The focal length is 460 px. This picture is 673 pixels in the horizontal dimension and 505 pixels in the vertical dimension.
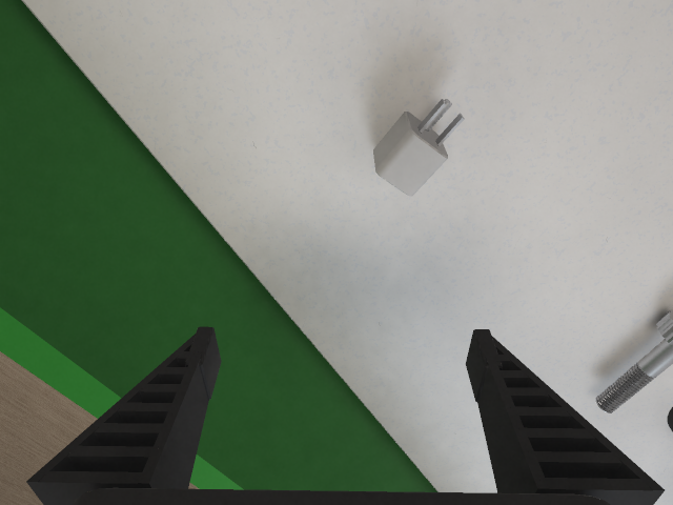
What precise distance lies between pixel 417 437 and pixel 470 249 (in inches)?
8.91

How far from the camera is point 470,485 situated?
0.51 meters

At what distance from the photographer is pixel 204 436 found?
22.9cm

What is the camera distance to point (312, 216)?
300mm

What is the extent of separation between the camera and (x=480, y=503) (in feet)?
0.31

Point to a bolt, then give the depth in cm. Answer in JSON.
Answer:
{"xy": [640, 369], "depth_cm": 35.4}

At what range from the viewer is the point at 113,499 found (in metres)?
0.10

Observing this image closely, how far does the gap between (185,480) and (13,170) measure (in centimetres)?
14.5

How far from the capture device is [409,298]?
0.34 metres

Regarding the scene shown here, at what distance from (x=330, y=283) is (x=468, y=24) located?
0.18 metres

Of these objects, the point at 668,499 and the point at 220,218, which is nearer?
the point at 220,218

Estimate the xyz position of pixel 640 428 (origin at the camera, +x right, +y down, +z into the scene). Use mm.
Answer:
(287, 166, 438)

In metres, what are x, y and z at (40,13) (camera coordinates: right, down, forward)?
(-0.147, -0.119, 0.230)

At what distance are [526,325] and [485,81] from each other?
0.642 ft

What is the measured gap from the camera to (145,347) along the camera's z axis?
0.22 metres

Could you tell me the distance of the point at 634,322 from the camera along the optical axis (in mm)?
354

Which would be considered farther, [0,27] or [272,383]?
[272,383]

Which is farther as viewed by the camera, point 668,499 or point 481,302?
point 668,499

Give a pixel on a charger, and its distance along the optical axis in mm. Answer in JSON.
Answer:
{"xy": [413, 149], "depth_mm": 237}
